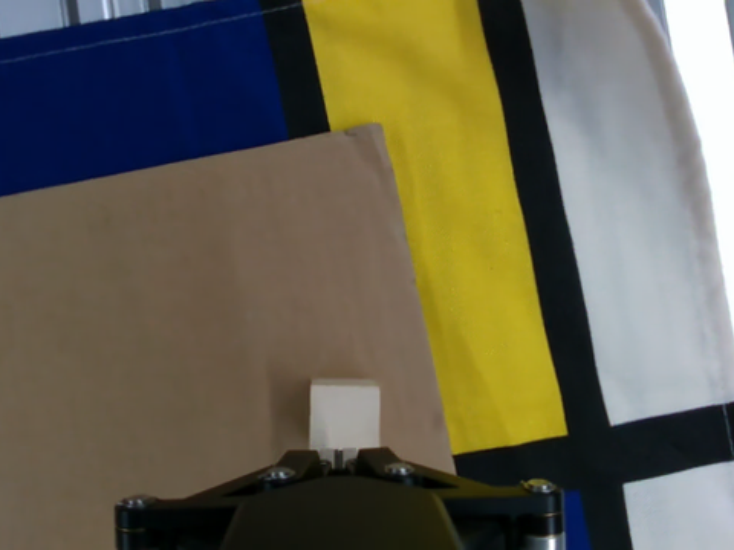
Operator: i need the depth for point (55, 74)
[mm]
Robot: 330 millimetres
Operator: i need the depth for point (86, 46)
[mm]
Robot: 332 millimetres
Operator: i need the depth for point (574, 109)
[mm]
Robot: 339 millimetres
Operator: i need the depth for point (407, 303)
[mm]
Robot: 329 millimetres
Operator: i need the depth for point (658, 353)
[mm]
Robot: 335 millimetres
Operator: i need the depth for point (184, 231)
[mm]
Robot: 326 millimetres
